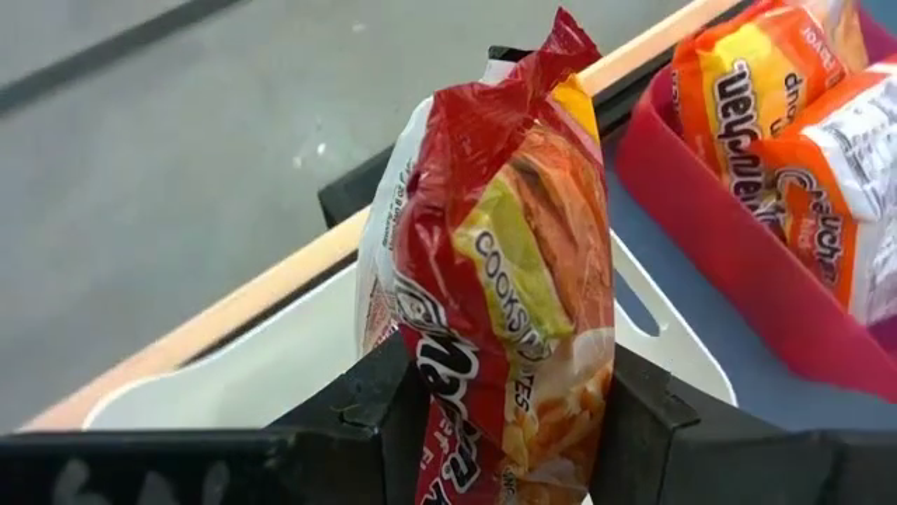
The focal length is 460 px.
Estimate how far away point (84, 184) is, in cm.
102.4
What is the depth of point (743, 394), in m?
0.235
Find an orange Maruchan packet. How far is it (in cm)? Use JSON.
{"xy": [758, 65], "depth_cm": 18.1}
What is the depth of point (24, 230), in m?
0.995
